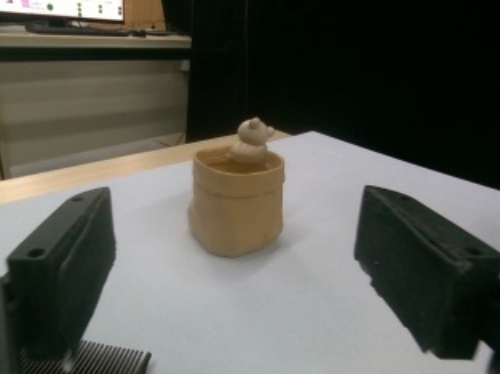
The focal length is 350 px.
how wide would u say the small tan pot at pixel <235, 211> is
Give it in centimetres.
7.5 cm.
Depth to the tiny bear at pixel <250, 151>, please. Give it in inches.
11.9 in.
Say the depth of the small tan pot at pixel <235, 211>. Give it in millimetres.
271 mm.
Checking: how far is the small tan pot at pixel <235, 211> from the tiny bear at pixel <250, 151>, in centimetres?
6.1 cm.
